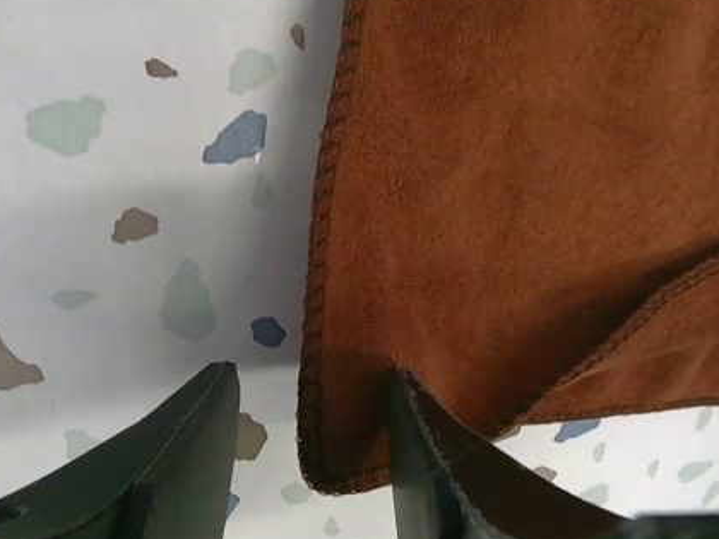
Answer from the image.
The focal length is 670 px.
- Determine whether the spot at pixel (401, 230) is located at a distance greater than 5 in from the camera.
- Yes.
- is the camera less than 3 in away from the spot at pixel (101, 233)
- No.
- What's the distance to the spot at pixel (175, 218) from the camera position? Report lengths in inches. Tell me briefly.
- Depth: 5.8 in.
- Give me the range from the camera to the spot at pixel (411, 442). Report lengths in inches. Tell me briefly.
- The camera is 3.9 in from the spot at pixel (411, 442).
- Is the spot at pixel (334, 223) at less than 8.2 in from the camera?
- Yes.
- Checking: how far is the spot at pixel (170, 313) from my camera right now? Report lengths in inches. Tell me briefly.
- It's 6.1 in away.
